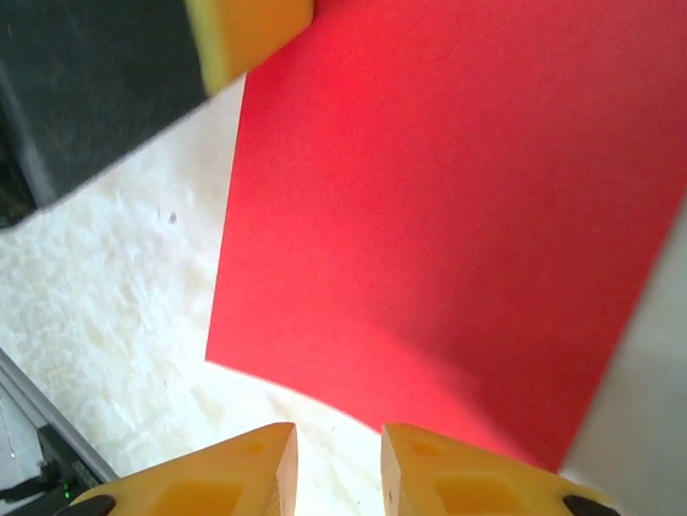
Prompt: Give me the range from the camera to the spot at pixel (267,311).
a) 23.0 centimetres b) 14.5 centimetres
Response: b

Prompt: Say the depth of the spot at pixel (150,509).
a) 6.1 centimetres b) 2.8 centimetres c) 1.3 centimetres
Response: a

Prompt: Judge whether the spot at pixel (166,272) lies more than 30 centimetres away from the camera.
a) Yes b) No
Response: b

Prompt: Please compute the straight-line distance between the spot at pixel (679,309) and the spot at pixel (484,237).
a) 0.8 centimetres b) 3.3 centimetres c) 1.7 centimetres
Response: b

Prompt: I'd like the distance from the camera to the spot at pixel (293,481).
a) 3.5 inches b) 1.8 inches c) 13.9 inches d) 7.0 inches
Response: a

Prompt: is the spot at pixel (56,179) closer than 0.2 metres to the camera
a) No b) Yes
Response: b

